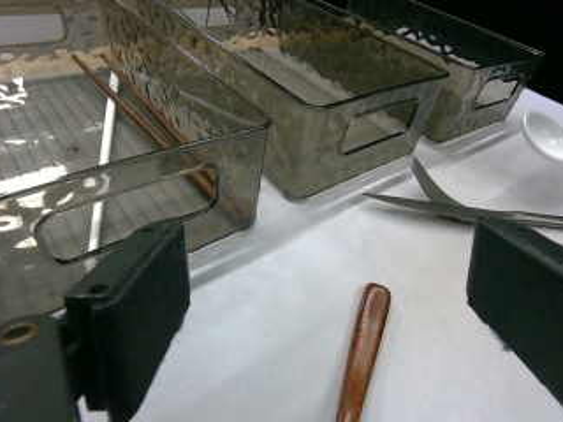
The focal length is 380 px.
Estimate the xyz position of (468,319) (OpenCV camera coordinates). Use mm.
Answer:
(110, 64, 219)

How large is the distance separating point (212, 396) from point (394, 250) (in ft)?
0.479

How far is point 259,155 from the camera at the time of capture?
8.33 inches

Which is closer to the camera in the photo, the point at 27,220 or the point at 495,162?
the point at 27,220

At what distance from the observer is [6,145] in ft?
0.915

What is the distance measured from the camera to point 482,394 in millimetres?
185

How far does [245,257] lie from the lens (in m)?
0.232

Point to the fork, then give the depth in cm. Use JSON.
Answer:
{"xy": [440, 190], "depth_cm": 29.6}

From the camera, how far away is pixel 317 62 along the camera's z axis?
429 mm

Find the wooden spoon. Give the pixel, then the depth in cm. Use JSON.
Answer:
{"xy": [365, 347], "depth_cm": 19.1}

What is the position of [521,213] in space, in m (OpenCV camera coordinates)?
(0.190, 0.002, 0.292)

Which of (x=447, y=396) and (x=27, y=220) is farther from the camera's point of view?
(x=447, y=396)

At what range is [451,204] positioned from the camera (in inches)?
11.08

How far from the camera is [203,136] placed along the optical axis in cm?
27.1

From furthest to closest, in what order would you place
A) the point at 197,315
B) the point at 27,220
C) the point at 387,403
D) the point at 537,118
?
the point at 537,118 → the point at 197,315 → the point at 387,403 → the point at 27,220

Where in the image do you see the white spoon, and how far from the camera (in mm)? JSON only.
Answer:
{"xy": [555, 139], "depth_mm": 301}

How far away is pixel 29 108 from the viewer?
1.037ft

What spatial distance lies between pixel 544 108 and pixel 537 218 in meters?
0.267

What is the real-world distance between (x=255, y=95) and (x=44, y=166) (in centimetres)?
15.2

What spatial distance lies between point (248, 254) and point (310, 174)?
0.070m

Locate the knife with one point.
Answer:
[505, 217]
